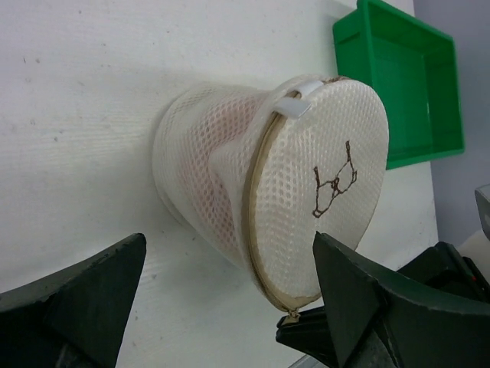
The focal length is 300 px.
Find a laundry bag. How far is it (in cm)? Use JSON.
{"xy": [261, 169], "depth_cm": 16.3}
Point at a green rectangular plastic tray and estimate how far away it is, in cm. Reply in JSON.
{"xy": [387, 50], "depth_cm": 55.6}
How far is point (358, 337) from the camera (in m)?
0.092
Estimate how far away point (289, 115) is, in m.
0.163
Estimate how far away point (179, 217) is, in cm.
28.2
